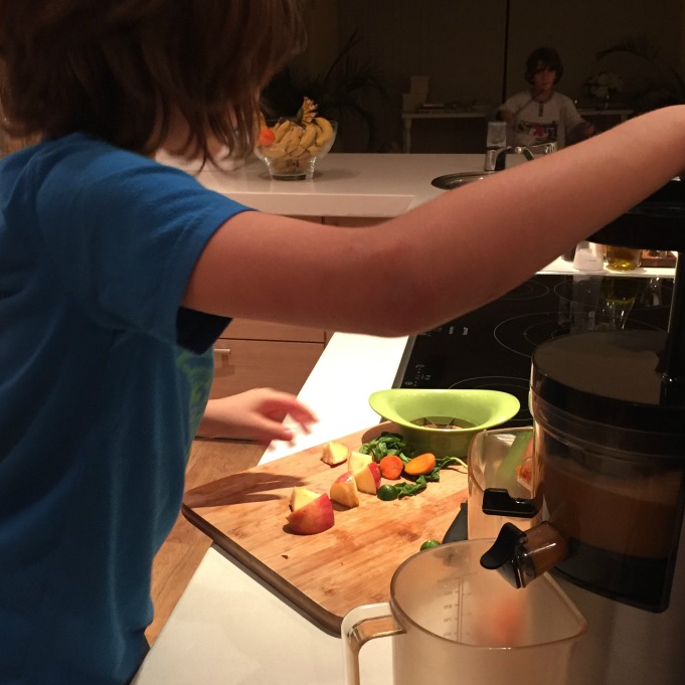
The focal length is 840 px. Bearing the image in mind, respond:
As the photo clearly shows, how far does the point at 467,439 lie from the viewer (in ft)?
3.26

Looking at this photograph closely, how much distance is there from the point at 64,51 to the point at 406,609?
1.49 feet

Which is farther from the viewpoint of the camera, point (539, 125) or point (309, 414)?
point (539, 125)

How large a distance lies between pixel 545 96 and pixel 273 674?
4533mm

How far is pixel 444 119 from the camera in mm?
6964

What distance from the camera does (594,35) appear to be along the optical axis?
6.74 metres

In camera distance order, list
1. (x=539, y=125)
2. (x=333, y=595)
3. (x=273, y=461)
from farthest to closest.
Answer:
1. (x=539, y=125)
2. (x=273, y=461)
3. (x=333, y=595)

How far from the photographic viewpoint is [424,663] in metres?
0.52

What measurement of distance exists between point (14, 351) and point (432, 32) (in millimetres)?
6902

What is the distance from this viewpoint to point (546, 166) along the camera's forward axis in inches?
18.6

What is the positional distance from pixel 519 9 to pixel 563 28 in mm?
388

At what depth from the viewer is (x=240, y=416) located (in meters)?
0.99

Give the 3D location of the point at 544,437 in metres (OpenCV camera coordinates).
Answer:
(0.13, 0.06, 0.56)

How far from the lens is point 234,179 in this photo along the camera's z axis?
294 centimetres

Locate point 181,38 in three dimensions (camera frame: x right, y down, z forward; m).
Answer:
(-0.11, -0.21, 0.59)

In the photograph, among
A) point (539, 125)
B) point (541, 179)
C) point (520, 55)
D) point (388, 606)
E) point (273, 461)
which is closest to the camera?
point (541, 179)

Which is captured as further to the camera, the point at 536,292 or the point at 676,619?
the point at 536,292

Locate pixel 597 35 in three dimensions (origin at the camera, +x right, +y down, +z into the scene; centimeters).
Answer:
(202, -243, 674)

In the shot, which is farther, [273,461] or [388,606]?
[273,461]

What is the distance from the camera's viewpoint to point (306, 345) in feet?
8.89

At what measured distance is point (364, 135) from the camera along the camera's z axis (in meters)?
7.05

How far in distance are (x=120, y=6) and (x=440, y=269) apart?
282 mm

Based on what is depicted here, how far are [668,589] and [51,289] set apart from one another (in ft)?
1.46
